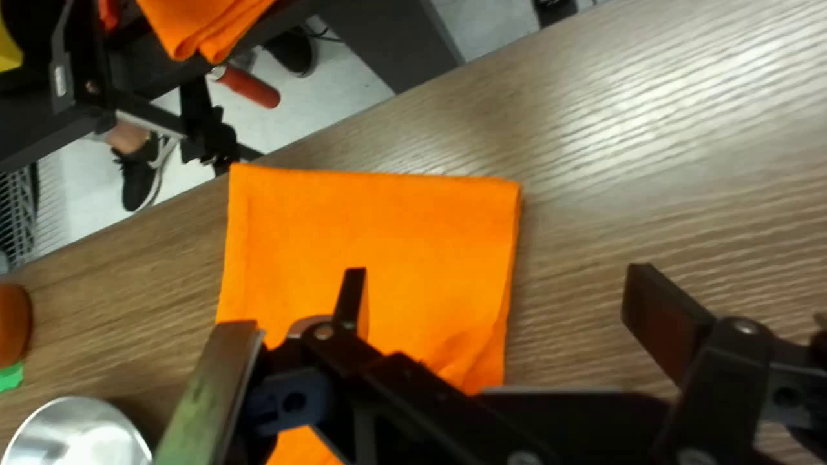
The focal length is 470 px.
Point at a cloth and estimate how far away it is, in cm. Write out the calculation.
Position in the image: (423, 228)
Endpoints: (225, 261), (510, 288)
Span in the image = √((510 - 225)² + (288 - 261)²) = 286 px
Physical span ≈ 14.5 cm
Distance from the camera = focal length × physical span / span in the image = 470 × 14.5 / 286 = 23.8 cm
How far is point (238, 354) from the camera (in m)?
0.104
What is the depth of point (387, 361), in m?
0.097
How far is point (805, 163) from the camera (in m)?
0.182
